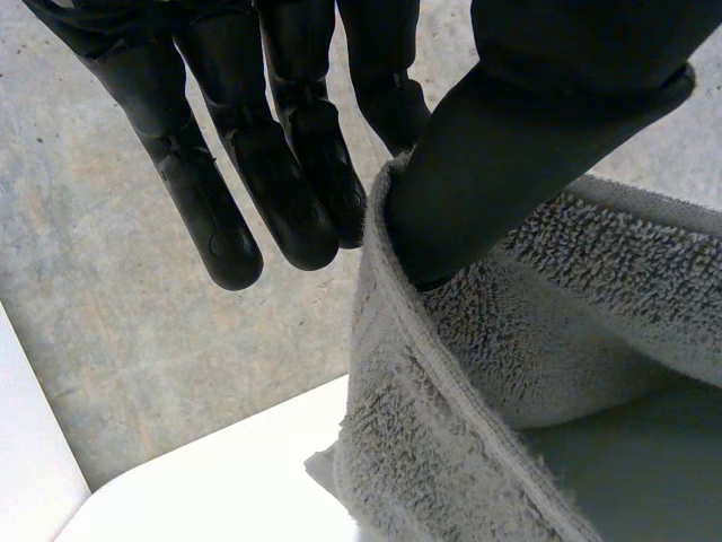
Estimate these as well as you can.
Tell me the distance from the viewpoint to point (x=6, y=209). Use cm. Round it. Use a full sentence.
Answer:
Measured from the camera, point (x=6, y=209) is 59 cm away.
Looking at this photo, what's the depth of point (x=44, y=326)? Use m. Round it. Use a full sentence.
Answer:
From where the picture was taken, point (x=44, y=326) is about 0.61 m away.
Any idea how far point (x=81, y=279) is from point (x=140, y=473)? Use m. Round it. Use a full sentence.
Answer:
Measured point to point, point (x=81, y=279) and point (x=140, y=473) are 0.28 m apart.
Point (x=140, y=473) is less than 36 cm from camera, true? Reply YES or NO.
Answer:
NO
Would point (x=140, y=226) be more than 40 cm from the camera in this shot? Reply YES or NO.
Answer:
YES
